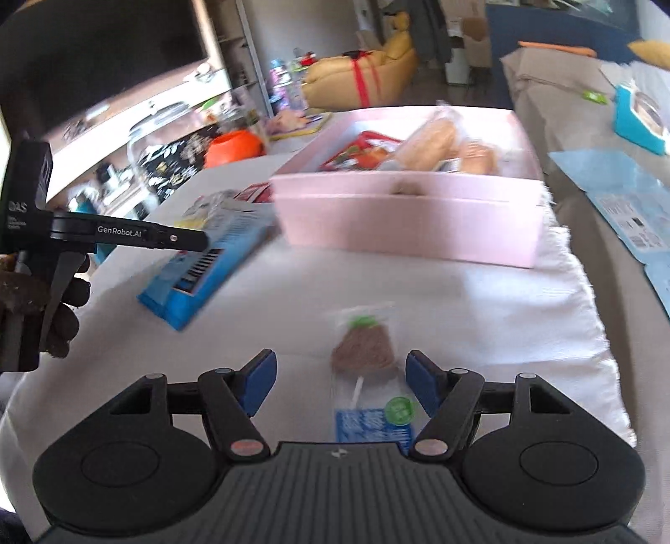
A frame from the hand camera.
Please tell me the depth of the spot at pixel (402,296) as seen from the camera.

19.8 cm

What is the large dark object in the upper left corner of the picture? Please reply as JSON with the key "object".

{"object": "television"}

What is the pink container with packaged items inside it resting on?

It is resting on a table covered with a white cloth.

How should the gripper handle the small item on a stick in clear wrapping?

The gripper should grasp it gently, preferably by the stick or the lower part of the wrapping, to avoid crushing the brown top.

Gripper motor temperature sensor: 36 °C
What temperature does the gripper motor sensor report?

The gripper motor sensor reports a temperature of 36 °C.

